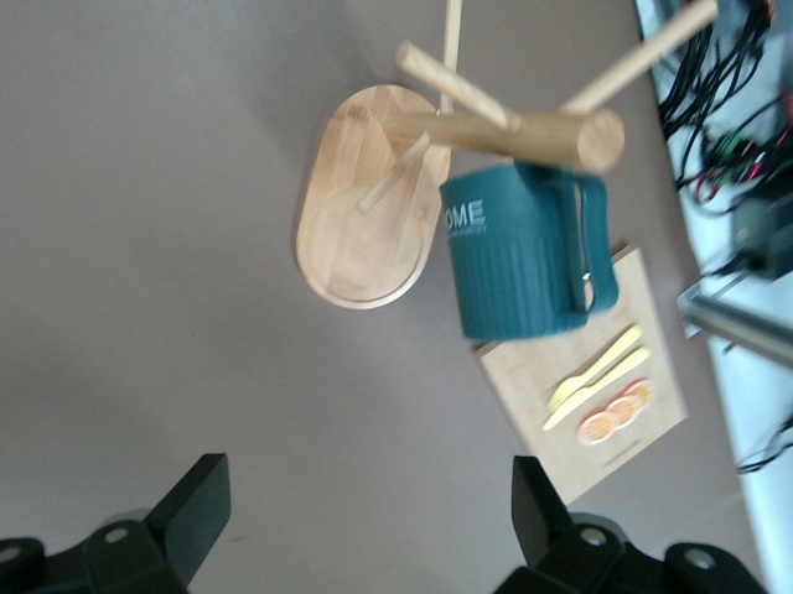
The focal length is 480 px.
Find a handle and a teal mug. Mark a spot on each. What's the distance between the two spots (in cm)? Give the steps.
Handle: at (592, 191), depth ≈ 23.9 cm
Teal mug: at (522, 244), depth ≈ 26.0 cm
Gap in the image plane ≈ 3.9 cm
Depth gap = 26.0 - 23.9 = 2.1 cm
Total distance = √(gap in the image plane² + depth gap²) = √(3.9² + 2.1²) = 4.4 cm
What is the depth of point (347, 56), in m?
0.425
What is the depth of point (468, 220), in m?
0.272
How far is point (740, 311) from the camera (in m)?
0.611
